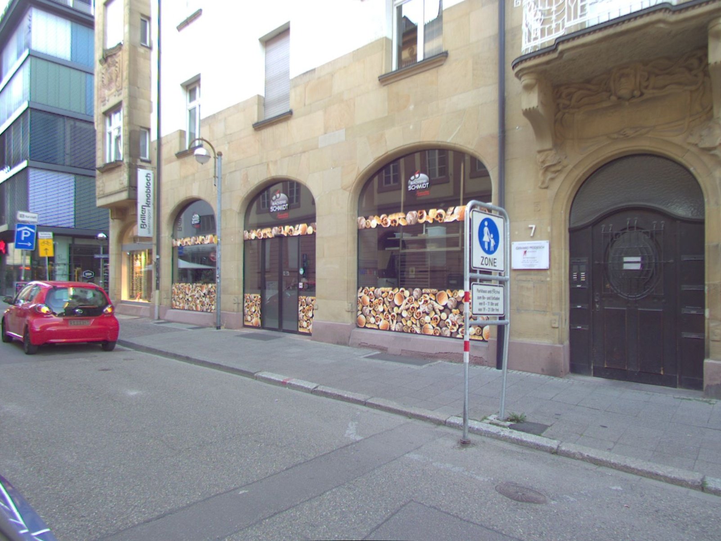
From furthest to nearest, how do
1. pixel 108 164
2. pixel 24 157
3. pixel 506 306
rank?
pixel 24 157
pixel 108 164
pixel 506 306

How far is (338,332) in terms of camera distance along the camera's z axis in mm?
9185

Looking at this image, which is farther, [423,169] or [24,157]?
[24,157]

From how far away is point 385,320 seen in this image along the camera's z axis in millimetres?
8698

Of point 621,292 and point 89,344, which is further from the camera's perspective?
point 89,344

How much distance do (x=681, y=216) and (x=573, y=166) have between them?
143cm

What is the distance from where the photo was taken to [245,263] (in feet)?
39.0

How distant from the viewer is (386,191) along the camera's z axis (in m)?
12.3

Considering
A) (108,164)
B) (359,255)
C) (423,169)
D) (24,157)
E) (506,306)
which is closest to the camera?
(506,306)

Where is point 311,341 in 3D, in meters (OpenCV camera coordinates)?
(-1.07, 1.47, 9.68)

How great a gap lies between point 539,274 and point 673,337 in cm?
179

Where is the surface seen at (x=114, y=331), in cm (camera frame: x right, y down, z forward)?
(-528, 127, 964)

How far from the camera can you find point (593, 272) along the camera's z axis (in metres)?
6.34

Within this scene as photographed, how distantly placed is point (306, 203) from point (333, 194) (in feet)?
16.1

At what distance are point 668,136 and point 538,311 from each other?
269 centimetres

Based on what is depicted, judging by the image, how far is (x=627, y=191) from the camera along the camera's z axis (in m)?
10.8

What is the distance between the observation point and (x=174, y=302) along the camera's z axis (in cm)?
1450

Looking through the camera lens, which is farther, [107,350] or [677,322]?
[107,350]

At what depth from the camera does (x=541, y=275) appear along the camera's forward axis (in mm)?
6526

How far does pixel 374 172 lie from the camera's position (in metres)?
8.87

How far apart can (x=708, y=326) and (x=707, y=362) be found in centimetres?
42

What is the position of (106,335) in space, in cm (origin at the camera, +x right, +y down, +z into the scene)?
(-541, 133, 956)

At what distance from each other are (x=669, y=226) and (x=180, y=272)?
13.6m
